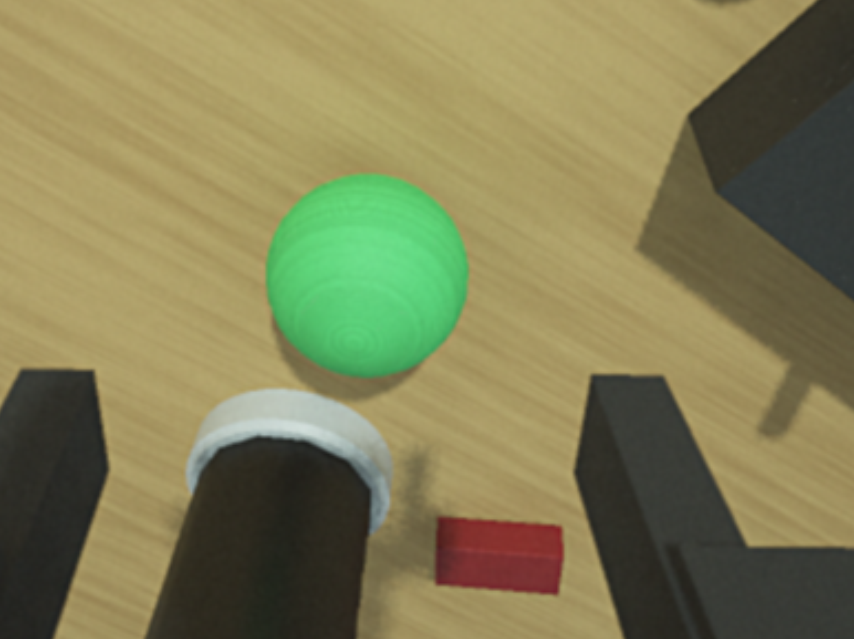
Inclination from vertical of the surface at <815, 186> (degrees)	90°
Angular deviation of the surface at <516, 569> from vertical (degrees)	90°
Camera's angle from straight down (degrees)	41°
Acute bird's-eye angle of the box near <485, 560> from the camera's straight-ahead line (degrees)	86°
